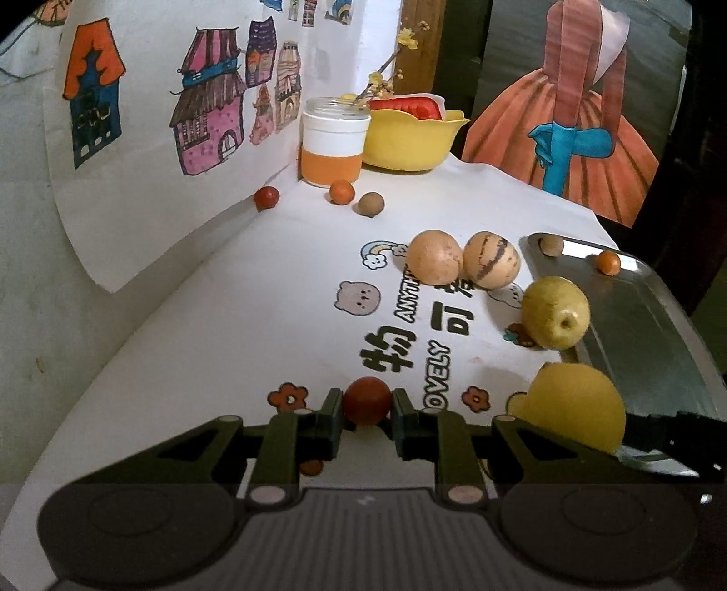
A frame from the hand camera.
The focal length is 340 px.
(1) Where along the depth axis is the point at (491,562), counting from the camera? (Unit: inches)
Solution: 1.6 inches, roughly.
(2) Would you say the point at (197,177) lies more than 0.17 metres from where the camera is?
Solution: Yes
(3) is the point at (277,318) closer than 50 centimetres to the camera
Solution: Yes
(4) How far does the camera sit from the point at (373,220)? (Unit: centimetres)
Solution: 34.8 centimetres, roughly.
